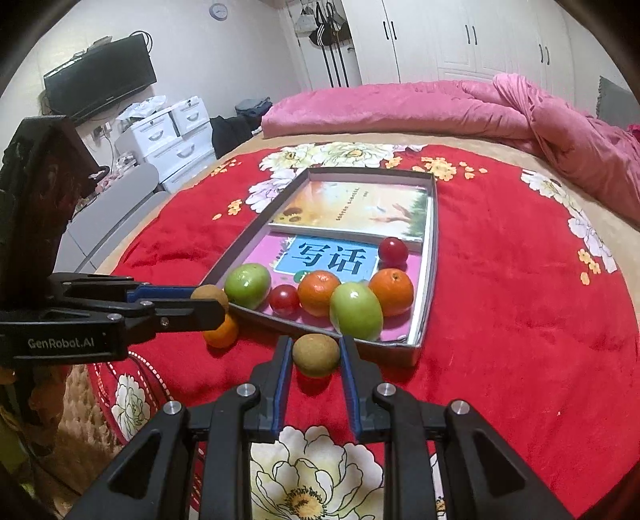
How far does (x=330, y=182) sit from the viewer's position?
40.3 cm

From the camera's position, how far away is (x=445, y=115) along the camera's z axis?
0.509 metres

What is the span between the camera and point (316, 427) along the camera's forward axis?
16.3cm

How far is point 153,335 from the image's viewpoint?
103 millimetres

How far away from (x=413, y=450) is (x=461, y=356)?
149mm

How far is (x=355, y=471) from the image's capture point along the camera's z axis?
0.131 metres

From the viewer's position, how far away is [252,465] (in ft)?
0.479

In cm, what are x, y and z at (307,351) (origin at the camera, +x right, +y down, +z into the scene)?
(-0.4, 3.3, 10.9)

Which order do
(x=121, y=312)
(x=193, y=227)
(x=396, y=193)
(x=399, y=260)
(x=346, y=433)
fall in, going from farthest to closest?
(x=193, y=227) → (x=396, y=193) → (x=399, y=260) → (x=346, y=433) → (x=121, y=312)

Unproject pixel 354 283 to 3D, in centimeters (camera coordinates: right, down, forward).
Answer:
(2.9, 0.3, 19.2)

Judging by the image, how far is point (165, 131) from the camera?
1.059 meters

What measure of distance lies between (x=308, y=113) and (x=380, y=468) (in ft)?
2.949

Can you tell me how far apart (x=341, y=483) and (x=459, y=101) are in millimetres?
894

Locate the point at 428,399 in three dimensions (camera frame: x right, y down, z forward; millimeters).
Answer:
(82, 89, 154)

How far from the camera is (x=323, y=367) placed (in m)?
0.108

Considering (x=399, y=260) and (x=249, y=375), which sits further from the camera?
(x=399, y=260)

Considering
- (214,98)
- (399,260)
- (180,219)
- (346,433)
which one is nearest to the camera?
(346,433)

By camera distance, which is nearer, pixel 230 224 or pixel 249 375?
pixel 249 375

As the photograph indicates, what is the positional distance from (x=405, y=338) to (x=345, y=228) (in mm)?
158

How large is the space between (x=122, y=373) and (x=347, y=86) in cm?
358.1

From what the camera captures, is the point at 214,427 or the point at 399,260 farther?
the point at 399,260

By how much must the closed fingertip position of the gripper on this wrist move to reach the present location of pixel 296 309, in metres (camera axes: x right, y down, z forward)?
(-0.021, -0.009, 0.097)

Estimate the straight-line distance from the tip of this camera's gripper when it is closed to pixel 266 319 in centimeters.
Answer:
8.7

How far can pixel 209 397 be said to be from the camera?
0.193 metres

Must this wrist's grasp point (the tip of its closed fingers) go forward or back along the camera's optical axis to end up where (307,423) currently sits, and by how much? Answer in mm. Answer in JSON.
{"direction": "forward", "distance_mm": 38}

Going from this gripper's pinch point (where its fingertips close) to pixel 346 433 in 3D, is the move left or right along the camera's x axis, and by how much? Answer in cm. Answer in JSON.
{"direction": "right", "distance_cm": 2.0}

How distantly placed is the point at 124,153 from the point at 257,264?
1473mm
